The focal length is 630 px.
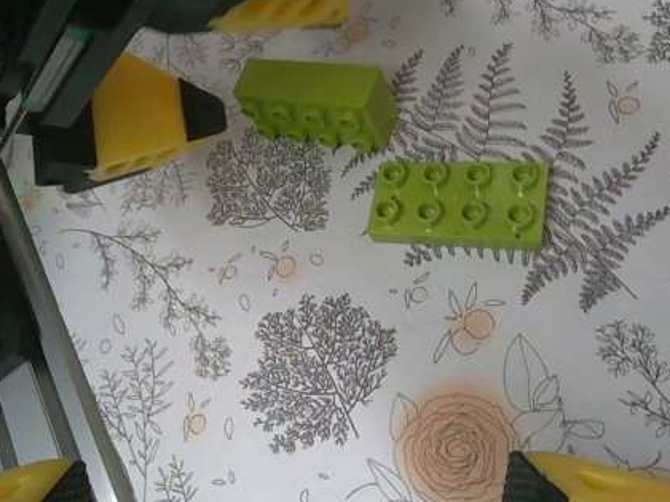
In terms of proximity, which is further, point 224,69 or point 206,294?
point 224,69

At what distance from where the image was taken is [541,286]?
22.1cm

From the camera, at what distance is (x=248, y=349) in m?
0.248

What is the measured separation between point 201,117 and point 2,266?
139 millimetres

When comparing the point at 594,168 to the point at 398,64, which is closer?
the point at 594,168

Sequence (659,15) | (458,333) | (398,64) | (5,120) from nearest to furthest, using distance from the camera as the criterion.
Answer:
(5,120) → (458,333) → (659,15) → (398,64)

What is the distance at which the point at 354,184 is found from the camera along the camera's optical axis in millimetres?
264

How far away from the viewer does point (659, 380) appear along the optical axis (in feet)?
0.648

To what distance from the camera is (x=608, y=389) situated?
0.660 ft

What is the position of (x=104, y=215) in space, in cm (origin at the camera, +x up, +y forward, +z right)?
(1.8, 30.5, -11.6)

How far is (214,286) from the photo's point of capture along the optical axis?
26.6 cm

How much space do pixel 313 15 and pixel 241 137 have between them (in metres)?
0.122

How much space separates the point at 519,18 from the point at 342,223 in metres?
0.117

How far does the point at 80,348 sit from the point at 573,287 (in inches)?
8.20

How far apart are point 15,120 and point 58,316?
0.138 metres

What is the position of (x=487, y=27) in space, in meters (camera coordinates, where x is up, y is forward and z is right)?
(0.097, 0.274, 0.066)

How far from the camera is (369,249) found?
0.249m

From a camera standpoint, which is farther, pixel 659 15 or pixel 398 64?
pixel 398 64

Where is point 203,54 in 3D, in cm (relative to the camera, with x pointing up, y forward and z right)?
(10.5, 32.9, -7.1)

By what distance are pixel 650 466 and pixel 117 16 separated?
0.192m

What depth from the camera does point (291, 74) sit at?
0.258 m

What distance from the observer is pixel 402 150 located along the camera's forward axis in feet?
0.861

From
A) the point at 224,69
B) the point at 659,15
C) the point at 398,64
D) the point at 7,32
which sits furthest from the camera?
the point at 224,69
